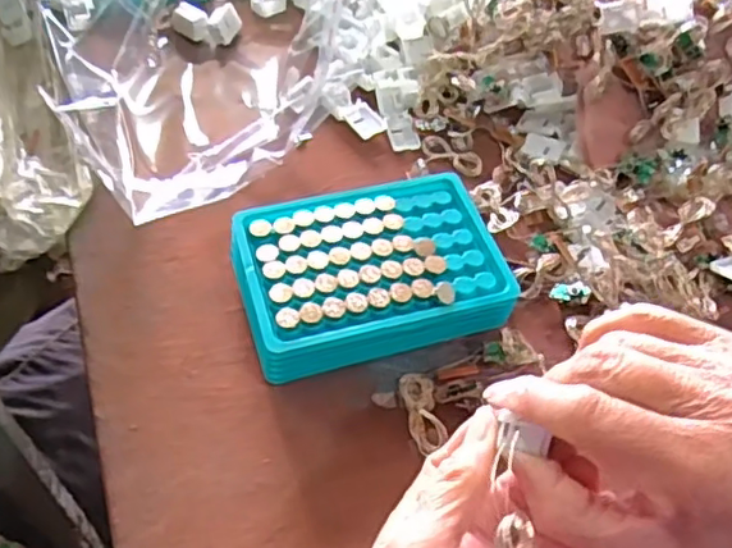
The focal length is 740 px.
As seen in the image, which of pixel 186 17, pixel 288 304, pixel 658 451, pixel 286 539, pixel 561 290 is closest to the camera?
pixel 658 451

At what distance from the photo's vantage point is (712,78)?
473 mm

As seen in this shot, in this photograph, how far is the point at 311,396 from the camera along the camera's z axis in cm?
37.2

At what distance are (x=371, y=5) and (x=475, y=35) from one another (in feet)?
0.28

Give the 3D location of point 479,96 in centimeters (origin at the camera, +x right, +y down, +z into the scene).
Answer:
(7.9, -12.3, 51.4)

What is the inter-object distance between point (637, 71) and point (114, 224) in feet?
1.10

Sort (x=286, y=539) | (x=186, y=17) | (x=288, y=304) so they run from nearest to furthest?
(x=286, y=539)
(x=288, y=304)
(x=186, y=17)

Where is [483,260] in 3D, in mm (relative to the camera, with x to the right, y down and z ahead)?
(62, -7, 391)

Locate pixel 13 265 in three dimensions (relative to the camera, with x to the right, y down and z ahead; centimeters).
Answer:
(-19.9, -0.5, 41.7)

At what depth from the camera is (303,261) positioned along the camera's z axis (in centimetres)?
38.0

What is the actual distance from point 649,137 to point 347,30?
230mm

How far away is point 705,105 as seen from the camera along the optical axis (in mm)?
473

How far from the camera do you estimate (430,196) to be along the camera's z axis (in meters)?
0.42

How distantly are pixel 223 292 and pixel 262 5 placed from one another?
0.28 metres

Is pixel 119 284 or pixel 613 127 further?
pixel 613 127

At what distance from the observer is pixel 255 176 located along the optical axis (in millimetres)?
468

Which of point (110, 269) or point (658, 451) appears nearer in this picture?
point (658, 451)

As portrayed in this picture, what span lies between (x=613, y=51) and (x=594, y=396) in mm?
320

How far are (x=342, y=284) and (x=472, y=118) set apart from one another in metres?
0.19

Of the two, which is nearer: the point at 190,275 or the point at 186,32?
the point at 190,275

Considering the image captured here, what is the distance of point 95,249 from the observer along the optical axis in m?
0.43

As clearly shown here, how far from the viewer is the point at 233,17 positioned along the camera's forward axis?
56.0 cm

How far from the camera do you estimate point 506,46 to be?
0.51 metres
